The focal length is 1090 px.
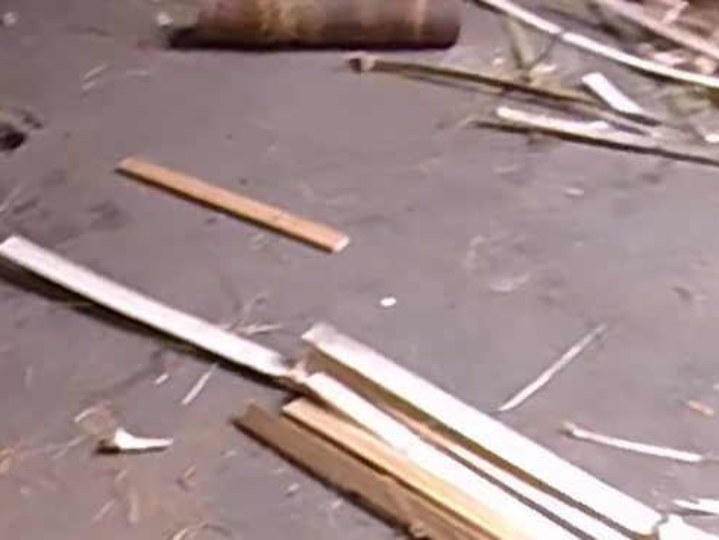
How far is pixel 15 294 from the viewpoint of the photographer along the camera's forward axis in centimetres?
107.4

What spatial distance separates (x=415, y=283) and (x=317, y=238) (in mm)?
128

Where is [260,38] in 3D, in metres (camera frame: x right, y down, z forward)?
(-0.129, -0.301, 1.437)

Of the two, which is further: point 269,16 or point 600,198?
point 269,16

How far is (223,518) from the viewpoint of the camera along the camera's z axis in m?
0.861

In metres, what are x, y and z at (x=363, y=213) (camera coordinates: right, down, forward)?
(0.004, -0.061, 1.177)

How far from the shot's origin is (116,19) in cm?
150.4

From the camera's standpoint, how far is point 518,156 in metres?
1.255

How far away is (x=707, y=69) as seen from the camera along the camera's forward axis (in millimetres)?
1386

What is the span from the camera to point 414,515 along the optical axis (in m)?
0.854

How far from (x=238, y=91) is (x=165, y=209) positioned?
0.769ft

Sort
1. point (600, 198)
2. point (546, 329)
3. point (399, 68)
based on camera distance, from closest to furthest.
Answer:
point (546, 329)
point (600, 198)
point (399, 68)

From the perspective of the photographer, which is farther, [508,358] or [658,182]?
[658,182]

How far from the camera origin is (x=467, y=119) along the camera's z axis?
1.316m

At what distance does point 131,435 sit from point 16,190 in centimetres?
40.3

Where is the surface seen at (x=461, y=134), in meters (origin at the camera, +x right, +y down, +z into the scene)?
(0.120, -0.160, 1.298)

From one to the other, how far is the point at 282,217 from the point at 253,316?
158 mm

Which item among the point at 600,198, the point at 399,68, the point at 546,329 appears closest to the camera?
the point at 546,329

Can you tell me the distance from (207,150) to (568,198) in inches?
16.36

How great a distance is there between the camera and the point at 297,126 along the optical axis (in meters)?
1.295

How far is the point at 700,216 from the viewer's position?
3.823 feet

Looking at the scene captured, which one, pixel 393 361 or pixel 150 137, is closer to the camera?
pixel 393 361

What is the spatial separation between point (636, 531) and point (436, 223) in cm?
43.2
